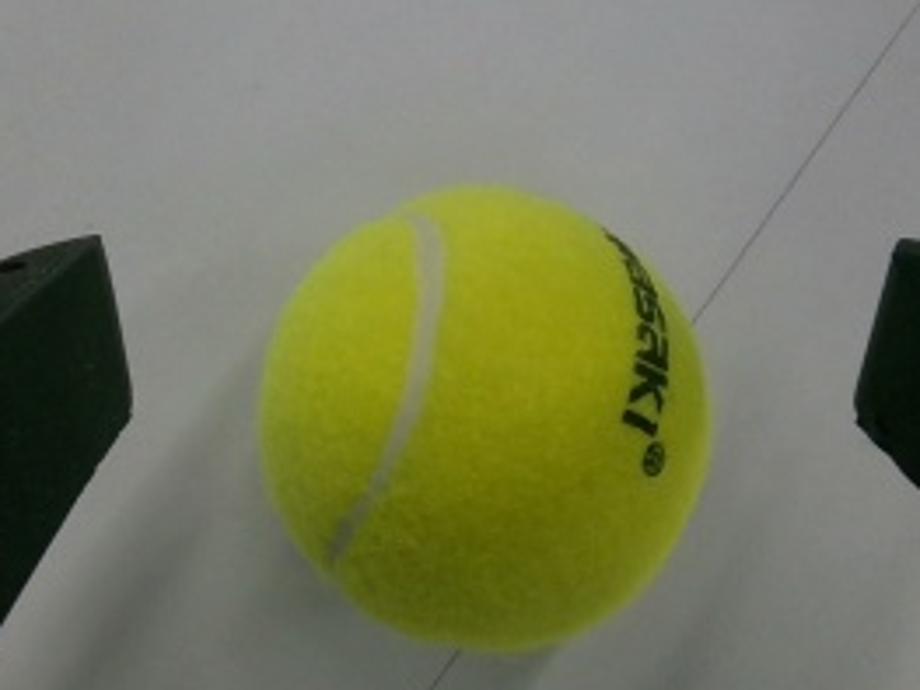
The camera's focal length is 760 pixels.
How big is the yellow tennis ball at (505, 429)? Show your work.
True size ≈ 5.7 cm
Opposite edges: (281, 317), (684, 519)
Size in the image = √((684 - 281)² + (519 - 317)²) = 451 px
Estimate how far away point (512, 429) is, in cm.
8.3
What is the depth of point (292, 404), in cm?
9.3
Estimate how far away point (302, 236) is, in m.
0.15
